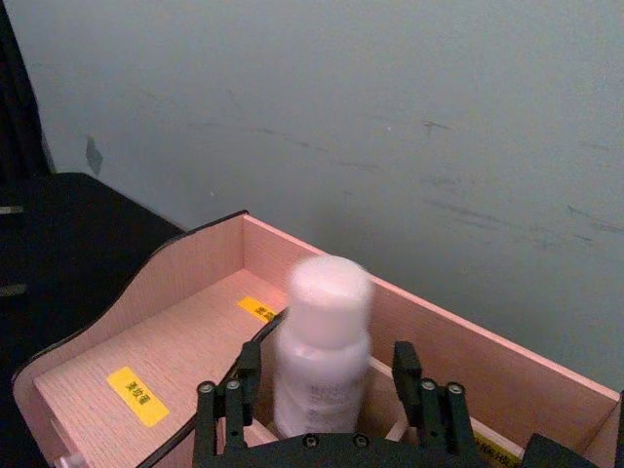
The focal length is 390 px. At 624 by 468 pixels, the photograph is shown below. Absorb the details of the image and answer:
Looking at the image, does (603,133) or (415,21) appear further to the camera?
(415,21)

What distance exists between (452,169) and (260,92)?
207 mm

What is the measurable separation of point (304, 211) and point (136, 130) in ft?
1.075

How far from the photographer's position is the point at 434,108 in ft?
0.930

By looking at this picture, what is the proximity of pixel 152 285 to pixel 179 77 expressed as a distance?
0.292 metres

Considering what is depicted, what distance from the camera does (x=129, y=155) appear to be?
0.610 metres

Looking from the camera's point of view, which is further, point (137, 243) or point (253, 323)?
point (137, 243)

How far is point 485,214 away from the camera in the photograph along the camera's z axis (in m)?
0.288

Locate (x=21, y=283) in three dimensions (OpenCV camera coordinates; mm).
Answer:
(-333, 57, 441)

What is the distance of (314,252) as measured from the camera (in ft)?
0.926

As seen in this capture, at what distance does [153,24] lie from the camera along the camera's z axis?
454 mm

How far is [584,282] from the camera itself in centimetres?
26.1

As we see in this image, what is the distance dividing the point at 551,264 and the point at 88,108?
27.53 inches

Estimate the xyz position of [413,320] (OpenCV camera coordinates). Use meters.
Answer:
(0.066, 0.054, 0.243)

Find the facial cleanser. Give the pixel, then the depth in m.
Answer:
(322,361), 0.162 m

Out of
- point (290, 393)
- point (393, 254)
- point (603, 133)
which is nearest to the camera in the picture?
point (290, 393)

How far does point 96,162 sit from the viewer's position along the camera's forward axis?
70.1cm

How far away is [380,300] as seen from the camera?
25.5 centimetres
